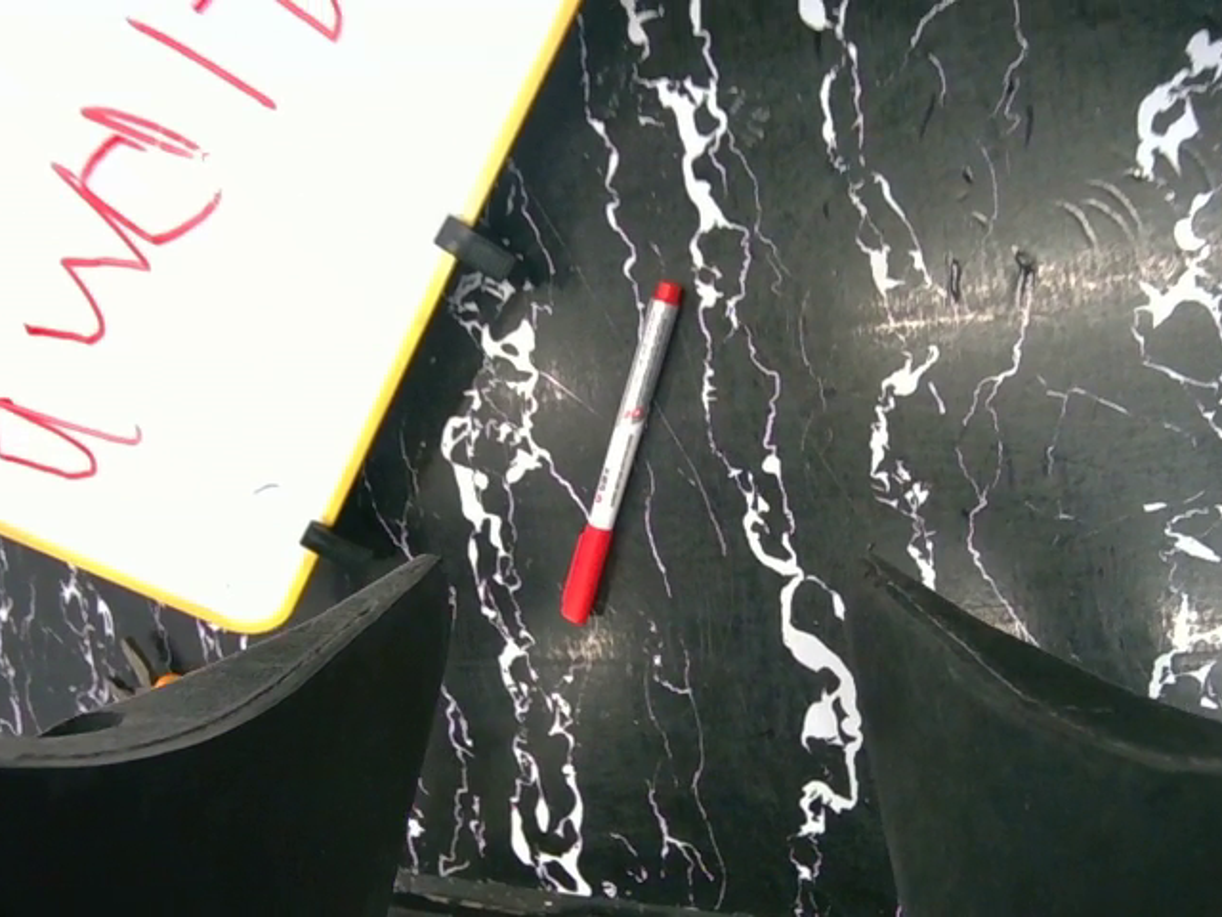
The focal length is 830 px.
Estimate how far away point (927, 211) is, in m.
0.279
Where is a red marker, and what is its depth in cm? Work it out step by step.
Location: (669, 295)
Opposite edges: (571, 621), (669, 283)
Size in the image = √((669 - 571)² + (621 - 283)²) = 352 px
Actual size ≈ 14.1 cm
Distance from the camera = focal length · actual size / size in the image = 830 · 14.1 / 352 = 33.2 cm
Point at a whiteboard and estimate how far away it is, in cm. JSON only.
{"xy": [201, 157], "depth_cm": 31.5}
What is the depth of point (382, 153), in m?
0.316
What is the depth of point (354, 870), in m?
0.102
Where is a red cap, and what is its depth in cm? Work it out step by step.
Location: (596, 539)
Opposite edges: (572, 621), (597, 527)
Size in the image = √((597 - 572)² + (621 - 527)²) = 97 px
Actual size ≈ 4.1 cm
Distance from the camera = focal length · actual size / size in the image = 830 · 4.1 / 97 = 35.1 cm
